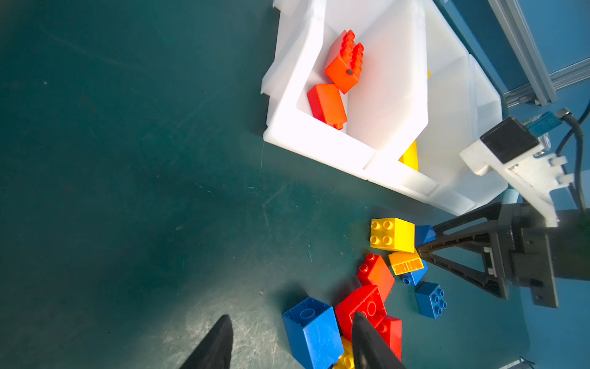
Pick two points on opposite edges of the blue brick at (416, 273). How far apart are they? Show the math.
Actual size ≈ 3.9 cm
Endpoints: (403, 283), (427, 267)
Size in pixels = √((427 - 403)² + (283 - 267)²) = 29 px
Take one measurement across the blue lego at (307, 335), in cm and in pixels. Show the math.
Actual size ≈ 4.1 cm
Endpoints: (289, 340), (338, 327)
Size in pixels = √((338 - 289)² + (340 - 327)²) = 51 px
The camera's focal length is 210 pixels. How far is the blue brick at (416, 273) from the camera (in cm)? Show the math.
Depth = focal length · actual size / size in pixels = 210 · 3.9 / 29 = 28.2 cm
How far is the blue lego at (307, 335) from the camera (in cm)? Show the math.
Depth = focal length · actual size / size in pixels = 210 · 4.1 / 51 = 16.9 cm
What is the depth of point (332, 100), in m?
0.211
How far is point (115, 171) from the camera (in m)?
0.126
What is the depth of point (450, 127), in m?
0.256
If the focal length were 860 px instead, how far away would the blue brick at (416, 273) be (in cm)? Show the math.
Depth = focal length · actual size / size in pixels = 860 · 3.9 / 29 = 115.7 cm
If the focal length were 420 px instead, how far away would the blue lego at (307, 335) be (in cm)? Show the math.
Depth = focal length · actual size / size in pixels = 420 · 4.1 / 51 = 33.8 cm
